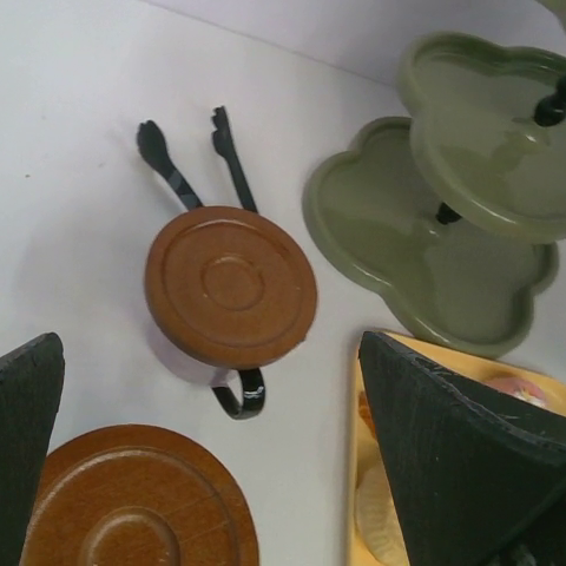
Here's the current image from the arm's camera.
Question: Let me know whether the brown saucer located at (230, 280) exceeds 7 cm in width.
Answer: Yes

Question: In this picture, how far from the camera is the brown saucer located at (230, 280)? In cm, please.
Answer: About 31 cm from the camera.

